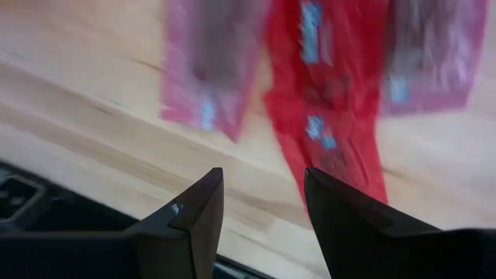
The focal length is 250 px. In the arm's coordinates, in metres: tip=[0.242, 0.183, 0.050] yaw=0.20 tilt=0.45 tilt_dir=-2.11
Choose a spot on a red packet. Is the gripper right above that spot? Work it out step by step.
Red packet: at (325, 108)
Where the gripper would land: (291, 118)
Error right in the picture ≈ 0.017 m
Error up in the picture ≈ 0.011 m
Picture right, in the arm's axes = (cos(yaw), sin(yaw)) = (cos(0.20), sin(0.20)) = (0.980, 0.199)
Picture up, in the arm's axes = (-sin(yaw), cos(yaw)) = (-0.199, 0.980)
Move = error right × picture right + error up × picture up = 0.017 × (0.980, 0.199) + 0.011 × (-0.199, 0.980) = (0.014, 0.014) m
Target = tip + move = (0.242, 0.183) + (0.014, 0.014) = (0.256, 0.197) m
Length of the move = √(0.014² + 0.014²) = 0.01980 m
Lined up (within 0.02 m)? 0.01980 < 0.02, so yes
